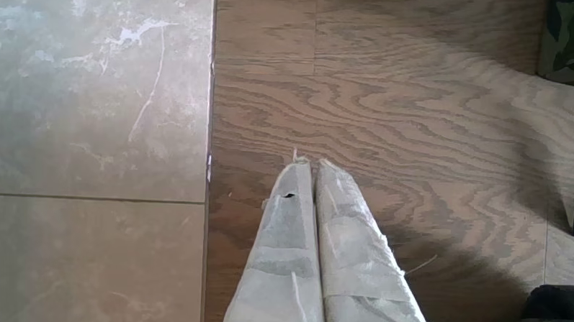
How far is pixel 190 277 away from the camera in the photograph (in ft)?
1.936

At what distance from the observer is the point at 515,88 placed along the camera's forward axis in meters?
0.616

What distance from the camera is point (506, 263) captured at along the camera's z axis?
60.5 centimetres

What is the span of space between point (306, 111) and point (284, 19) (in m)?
0.124

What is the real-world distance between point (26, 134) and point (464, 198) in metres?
0.580

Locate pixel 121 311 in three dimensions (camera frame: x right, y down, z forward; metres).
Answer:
(-0.217, 0.198, 0.584)

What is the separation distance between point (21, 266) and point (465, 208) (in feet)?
1.931

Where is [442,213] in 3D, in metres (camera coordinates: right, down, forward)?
(0.203, 0.070, 0.607)

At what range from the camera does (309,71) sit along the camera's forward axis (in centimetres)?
61.5

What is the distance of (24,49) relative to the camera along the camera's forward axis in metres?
0.608

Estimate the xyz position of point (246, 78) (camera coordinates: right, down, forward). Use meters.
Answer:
(-0.052, -0.106, 0.614)

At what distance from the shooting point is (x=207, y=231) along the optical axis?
1.958ft

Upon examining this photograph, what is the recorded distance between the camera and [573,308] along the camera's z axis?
48.9cm

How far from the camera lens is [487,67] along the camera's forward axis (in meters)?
0.617

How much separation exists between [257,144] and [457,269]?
309mm

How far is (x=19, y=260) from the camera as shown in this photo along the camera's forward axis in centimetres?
58.9

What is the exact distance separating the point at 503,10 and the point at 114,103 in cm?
51.7

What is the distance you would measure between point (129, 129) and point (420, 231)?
402 millimetres
